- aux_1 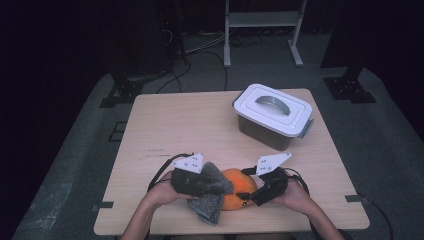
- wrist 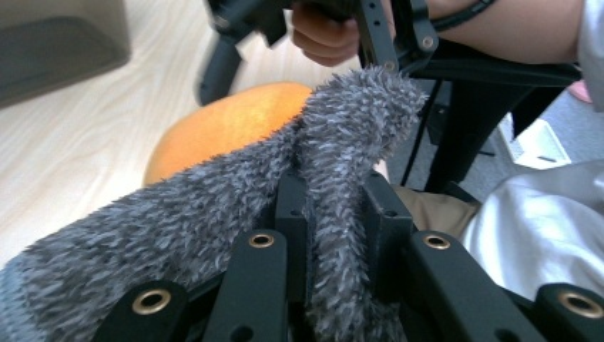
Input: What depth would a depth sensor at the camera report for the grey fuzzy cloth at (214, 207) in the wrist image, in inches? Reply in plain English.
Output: It's roughly 3.4 inches from the lens.
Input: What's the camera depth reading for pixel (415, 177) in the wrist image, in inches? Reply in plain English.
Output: It's 46.7 inches away.
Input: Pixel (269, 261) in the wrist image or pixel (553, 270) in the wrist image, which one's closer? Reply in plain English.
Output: Pixel (269, 261) in the wrist image is closest.
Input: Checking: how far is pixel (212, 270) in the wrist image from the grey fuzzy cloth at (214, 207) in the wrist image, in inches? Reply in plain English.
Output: Straight line: 0.7 inches.
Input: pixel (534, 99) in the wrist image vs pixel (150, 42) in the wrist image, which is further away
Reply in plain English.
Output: Looks like pixel (534, 99) in the wrist image.
